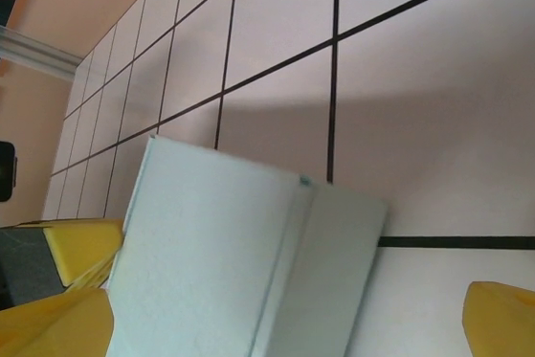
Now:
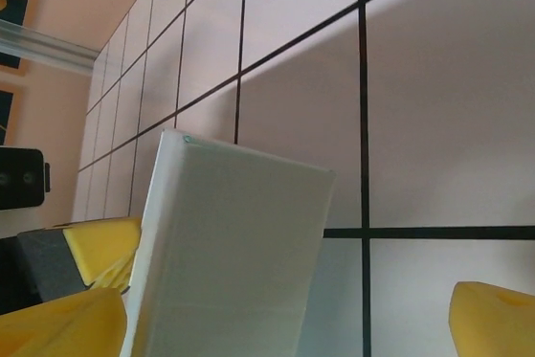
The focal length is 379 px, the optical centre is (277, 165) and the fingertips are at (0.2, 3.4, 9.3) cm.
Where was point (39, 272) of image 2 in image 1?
[12, 271]
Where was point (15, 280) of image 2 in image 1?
out of view
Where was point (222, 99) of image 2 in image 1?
[204, 114]
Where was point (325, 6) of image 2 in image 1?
[305, 39]
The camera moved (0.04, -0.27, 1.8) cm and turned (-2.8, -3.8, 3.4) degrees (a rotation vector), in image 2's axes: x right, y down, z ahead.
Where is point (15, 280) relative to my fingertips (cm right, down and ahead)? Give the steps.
Match in image 1: out of view, so can't triangulate
Depth by eye ≈ 22.2 cm
Right of the camera ≈ -15.5 cm
Down from the camera ≈ 6.8 cm
Offset = (right, down, depth) - fingertips = (-15.5, 6.8, 22.2) - (0.2, 3.4, 9.3) = (-15.7, 3.4, 12.9) cm
Between the fingers? no
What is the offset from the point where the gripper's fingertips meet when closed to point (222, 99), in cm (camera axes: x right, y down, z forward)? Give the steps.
Match in image 1: (204, 114)
Lens distortion: small
Without the rotation = (204, 114) rotated by (2.8, 3.8, -3.4) degrees = (226, 99)
Parallax in x = 226 - 222 = 4 px, too small to triangulate
Depth by eye ≈ 25.8 cm
Right of the camera = (x - centre x) · depth / focal length = (222 - 277) · 25.8 / 379 = -3.7 cm
Down from the camera = (y - centre y) · depth / focal length = (99 - 165) · 25.8 / 379 = -4.5 cm
Offset = (right, down, depth) - fingertips = (-3.7, -4.5, 25.8) - (0.2, 3.4, 9.3) = (-3.9, -7.9, 16.5) cm
Between the fingers? no
